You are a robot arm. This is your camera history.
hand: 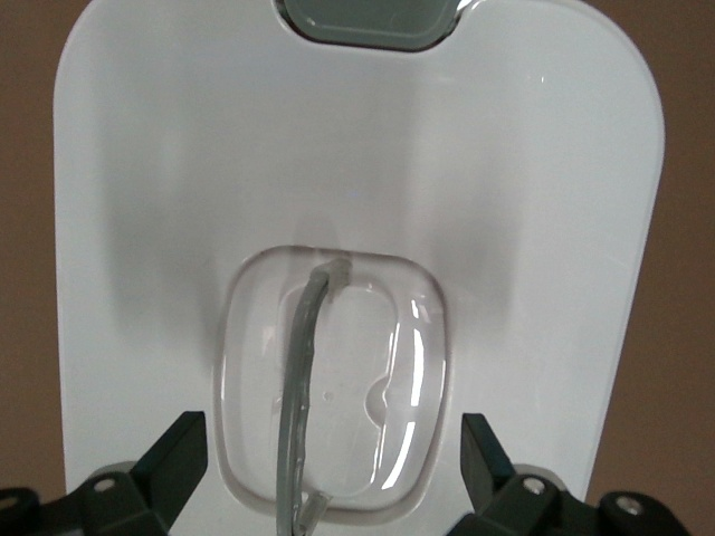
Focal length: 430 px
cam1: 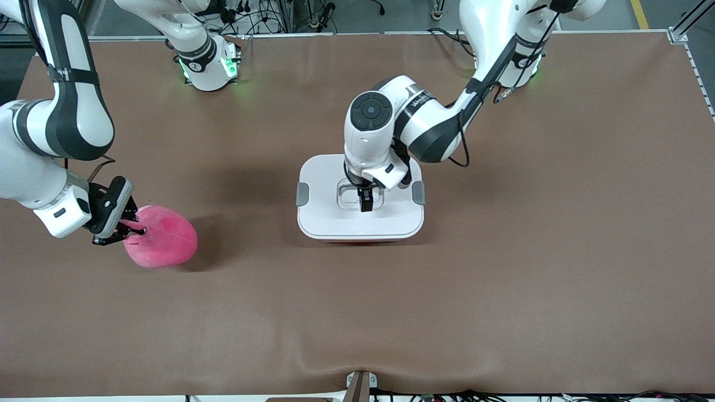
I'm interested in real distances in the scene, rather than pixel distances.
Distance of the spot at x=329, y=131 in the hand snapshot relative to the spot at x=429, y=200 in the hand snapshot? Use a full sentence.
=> The real-world distance between the spot at x=429, y=200 in the hand snapshot and the spot at x=329, y=131 in the hand snapshot is approximately 4.5 centimetres.
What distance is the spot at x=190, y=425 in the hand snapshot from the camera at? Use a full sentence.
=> Seen from the camera, the spot at x=190, y=425 in the hand snapshot lies at a depth of 13.9 centimetres.
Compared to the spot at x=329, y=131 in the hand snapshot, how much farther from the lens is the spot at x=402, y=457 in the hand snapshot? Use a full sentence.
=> The depth gap between the spot at x=329, y=131 in the hand snapshot and the farther spot at x=402, y=457 in the hand snapshot is 3.2 centimetres.
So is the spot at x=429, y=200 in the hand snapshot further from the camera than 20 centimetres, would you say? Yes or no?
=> no
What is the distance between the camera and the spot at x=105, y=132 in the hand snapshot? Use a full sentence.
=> The photo places the spot at x=105, y=132 in the hand snapshot at a depth of 16.2 centimetres.
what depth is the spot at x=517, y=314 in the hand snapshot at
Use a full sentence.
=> The spot at x=517, y=314 in the hand snapshot is at a depth of 17.4 centimetres.
